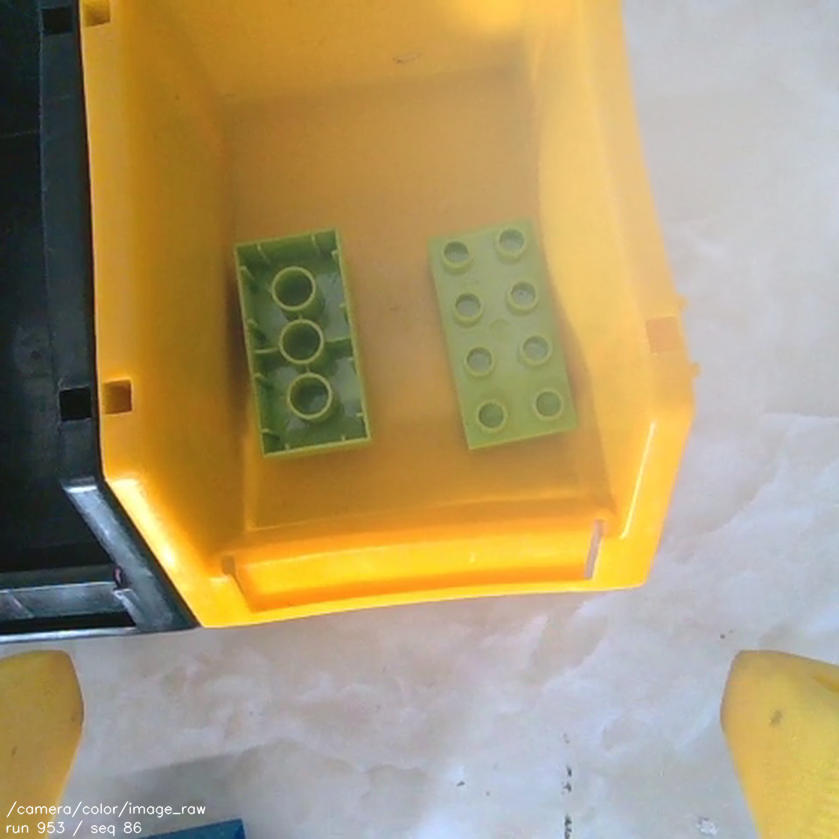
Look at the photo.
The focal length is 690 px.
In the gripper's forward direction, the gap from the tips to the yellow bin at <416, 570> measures 7.5 cm.
